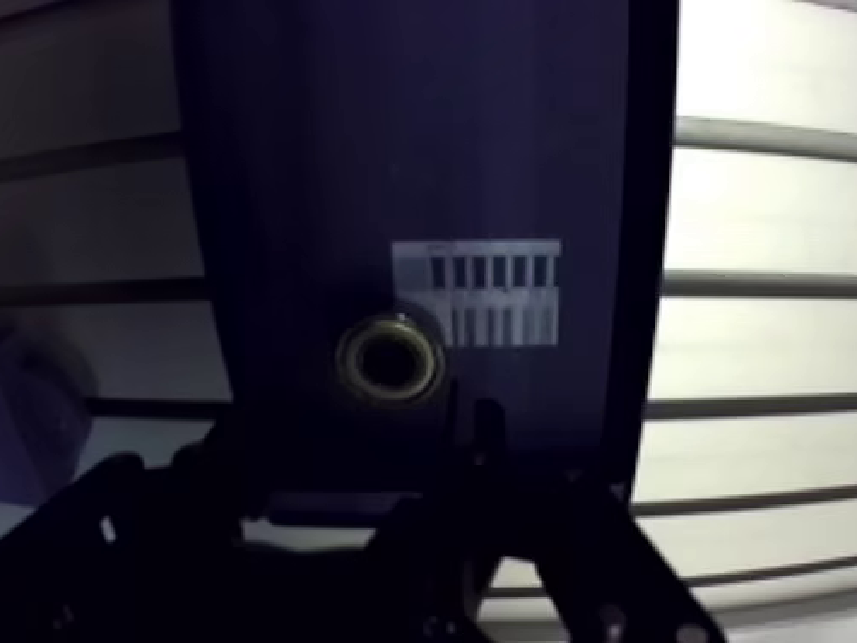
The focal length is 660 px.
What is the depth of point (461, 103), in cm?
17.3
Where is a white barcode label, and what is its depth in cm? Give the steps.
Pixel: (481, 283)
Endpoints: (397, 294), (558, 294)
Span in the image = 558 - 397 = 161 px
Real span ≈ 4.9 cm
Distance = focal length · real span / span in the image = 660 · 4.9 / 161 = 20.1 cm
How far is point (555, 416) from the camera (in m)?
0.22
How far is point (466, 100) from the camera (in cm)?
17.2
